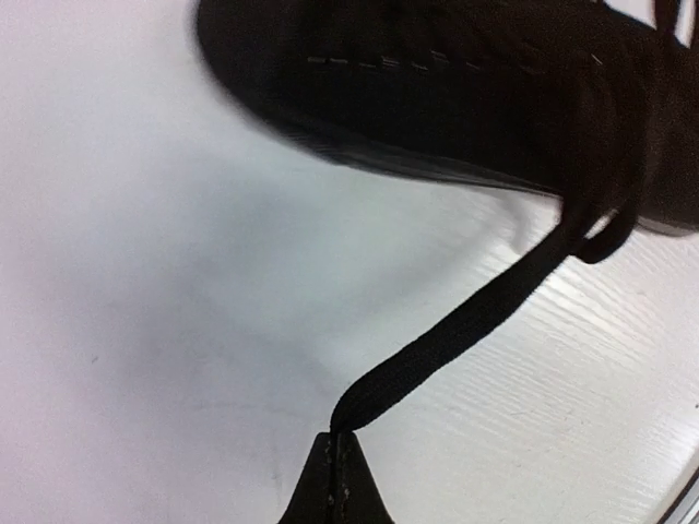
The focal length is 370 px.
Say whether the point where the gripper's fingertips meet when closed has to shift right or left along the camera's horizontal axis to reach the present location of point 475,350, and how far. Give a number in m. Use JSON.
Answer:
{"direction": "right", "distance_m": 0.054}

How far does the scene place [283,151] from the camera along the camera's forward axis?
0.494 feet

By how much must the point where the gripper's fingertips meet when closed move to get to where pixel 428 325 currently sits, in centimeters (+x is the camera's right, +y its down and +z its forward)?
(3.4, -2.4, 4.8)

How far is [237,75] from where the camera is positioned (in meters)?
0.123

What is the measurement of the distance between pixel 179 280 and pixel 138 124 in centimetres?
8.4

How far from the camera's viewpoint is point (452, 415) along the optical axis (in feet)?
0.460

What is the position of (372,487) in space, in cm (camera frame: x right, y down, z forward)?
(0.7, 4.7, 6.5)

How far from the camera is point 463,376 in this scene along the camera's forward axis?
0.457 feet

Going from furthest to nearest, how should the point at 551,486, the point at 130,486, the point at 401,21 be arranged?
the point at 130,486 → the point at 551,486 → the point at 401,21

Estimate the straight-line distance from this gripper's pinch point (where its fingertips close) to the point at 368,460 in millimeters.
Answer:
66

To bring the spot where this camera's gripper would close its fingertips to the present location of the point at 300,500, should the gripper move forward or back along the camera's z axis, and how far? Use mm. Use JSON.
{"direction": "back", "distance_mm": 32}

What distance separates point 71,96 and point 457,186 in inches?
8.91

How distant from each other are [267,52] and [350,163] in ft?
0.178

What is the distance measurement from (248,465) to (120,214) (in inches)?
5.48

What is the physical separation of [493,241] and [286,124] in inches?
3.56

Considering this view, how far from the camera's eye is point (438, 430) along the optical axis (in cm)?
14.1

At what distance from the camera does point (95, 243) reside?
16.9 cm

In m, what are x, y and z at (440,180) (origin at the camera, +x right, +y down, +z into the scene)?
(0.039, -0.029, 0.140)

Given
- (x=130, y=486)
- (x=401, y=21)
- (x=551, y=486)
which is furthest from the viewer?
(x=130, y=486)

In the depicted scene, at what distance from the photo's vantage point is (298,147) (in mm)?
149

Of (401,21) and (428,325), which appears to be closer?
(401,21)

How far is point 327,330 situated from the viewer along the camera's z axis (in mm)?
148

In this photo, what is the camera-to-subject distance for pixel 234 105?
0.506ft

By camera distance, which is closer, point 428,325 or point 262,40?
point 262,40

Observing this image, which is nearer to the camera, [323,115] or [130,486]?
[323,115]

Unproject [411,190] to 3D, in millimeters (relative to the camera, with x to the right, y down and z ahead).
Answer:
(28, -25, 142)

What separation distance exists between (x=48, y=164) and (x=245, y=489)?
22.0 centimetres
